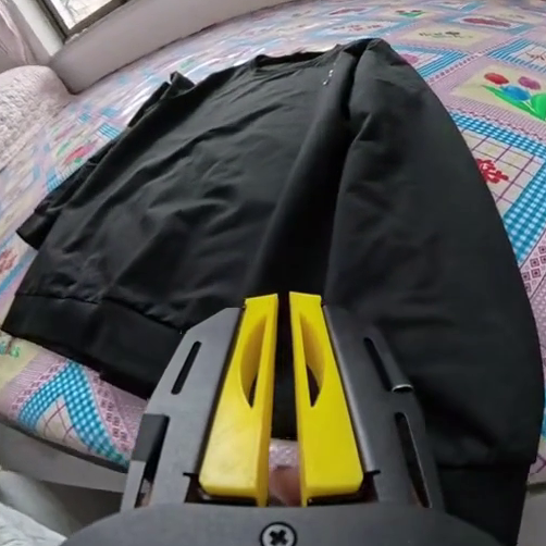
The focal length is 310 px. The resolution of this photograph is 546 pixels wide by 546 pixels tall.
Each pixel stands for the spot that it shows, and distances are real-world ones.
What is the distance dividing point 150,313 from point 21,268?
440 mm

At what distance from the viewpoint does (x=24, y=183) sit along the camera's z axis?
907mm

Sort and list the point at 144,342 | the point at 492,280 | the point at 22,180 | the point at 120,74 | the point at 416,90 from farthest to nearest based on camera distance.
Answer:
the point at 120,74
the point at 22,180
the point at 416,90
the point at 144,342
the point at 492,280

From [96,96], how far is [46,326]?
1.641 meters

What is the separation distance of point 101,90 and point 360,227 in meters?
1.884

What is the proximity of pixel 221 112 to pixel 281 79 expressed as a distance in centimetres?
14.5

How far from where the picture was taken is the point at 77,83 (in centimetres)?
185.3

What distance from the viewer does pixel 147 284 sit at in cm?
30.2

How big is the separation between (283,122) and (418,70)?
29.7cm

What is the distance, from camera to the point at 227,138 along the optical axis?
1.402ft

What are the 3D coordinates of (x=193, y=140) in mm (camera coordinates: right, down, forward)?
(-128, -212, 461)

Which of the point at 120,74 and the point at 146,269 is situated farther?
the point at 120,74

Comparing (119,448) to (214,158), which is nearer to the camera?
(119,448)

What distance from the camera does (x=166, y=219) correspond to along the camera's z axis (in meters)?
0.343

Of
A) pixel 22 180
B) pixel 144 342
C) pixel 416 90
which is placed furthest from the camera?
pixel 22 180

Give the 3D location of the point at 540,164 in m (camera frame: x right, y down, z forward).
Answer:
(0.295, -0.131, 0.254)

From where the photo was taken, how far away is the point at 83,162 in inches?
27.74

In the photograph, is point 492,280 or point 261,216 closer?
point 492,280

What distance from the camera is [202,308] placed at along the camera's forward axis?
0.869 feet

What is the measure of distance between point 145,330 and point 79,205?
0.368 meters

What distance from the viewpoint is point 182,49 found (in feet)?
4.308

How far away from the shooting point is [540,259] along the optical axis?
200 millimetres

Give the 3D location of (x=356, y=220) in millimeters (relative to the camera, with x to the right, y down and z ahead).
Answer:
(70, -46, 252)
